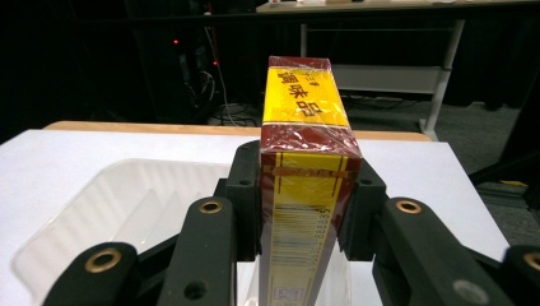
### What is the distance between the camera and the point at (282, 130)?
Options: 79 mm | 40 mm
79 mm

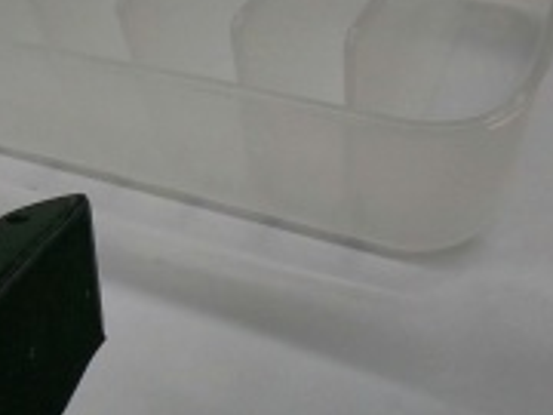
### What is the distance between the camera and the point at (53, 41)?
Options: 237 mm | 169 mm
169 mm

